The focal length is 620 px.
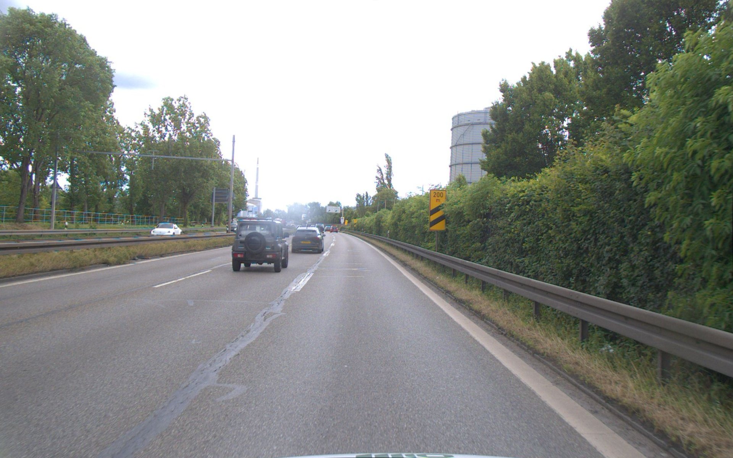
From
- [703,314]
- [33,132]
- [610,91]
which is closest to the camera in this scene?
[703,314]

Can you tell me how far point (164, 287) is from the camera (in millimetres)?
14998

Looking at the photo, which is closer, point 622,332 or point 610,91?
point 622,332

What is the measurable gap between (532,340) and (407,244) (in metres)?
24.9

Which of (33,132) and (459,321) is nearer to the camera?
(459,321)

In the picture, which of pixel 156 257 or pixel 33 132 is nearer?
pixel 156 257

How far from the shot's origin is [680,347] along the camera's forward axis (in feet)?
17.5

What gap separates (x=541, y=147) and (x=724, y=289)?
23.5 meters

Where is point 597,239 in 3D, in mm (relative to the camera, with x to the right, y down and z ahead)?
(3450, 211, 9466)

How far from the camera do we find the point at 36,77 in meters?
40.0

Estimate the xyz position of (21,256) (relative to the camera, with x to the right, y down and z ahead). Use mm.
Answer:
(-9917, 838, 17403)

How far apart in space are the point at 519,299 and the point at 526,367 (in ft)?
18.2

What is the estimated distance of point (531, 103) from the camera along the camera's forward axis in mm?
29850

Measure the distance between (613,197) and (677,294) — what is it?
2556 mm

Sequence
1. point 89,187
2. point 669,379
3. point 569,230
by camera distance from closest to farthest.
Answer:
1. point 669,379
2. point 569,230
3. point 89,187

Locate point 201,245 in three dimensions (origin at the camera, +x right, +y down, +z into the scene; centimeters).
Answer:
(-966, 109, 3478)

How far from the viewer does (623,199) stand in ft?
26.5

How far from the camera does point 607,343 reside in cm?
808

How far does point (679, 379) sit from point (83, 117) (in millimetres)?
44439

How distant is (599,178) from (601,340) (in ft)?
7.18

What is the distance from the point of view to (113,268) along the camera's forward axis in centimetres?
2101

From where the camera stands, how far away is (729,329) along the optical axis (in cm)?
497

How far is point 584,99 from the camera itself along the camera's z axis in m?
19.2
